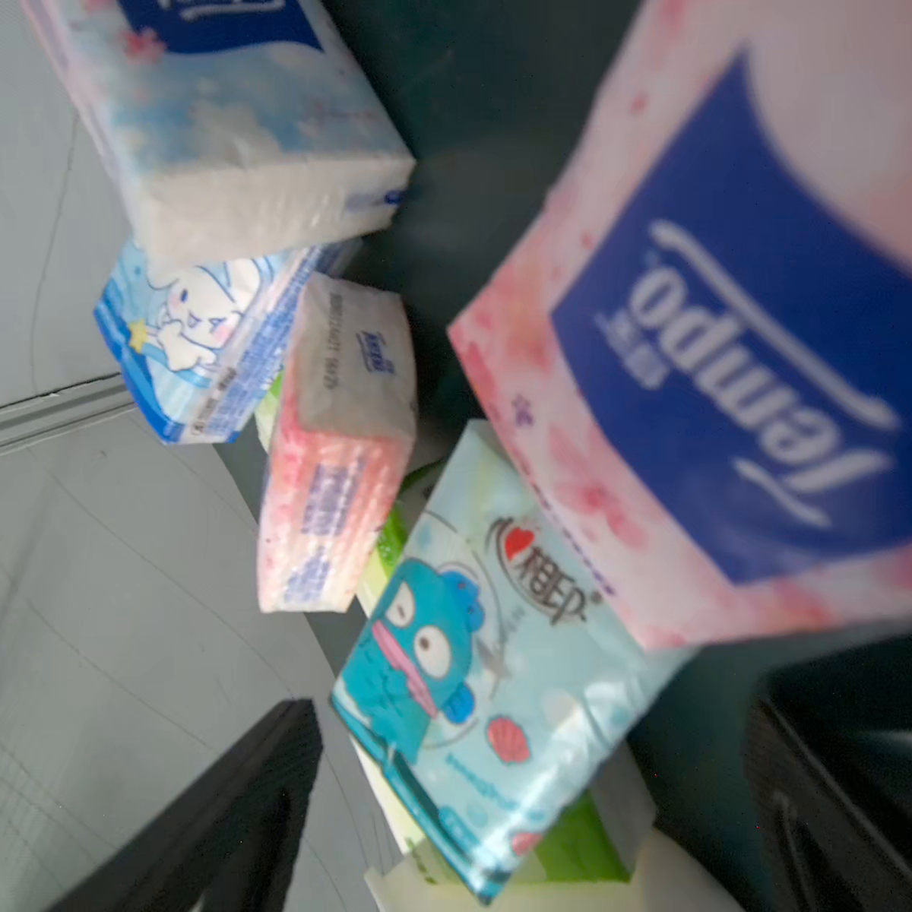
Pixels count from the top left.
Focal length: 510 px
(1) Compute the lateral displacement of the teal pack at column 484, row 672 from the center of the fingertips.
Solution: left by 0.4 in
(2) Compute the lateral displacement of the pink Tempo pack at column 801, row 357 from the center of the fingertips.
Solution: right by 0.6 in
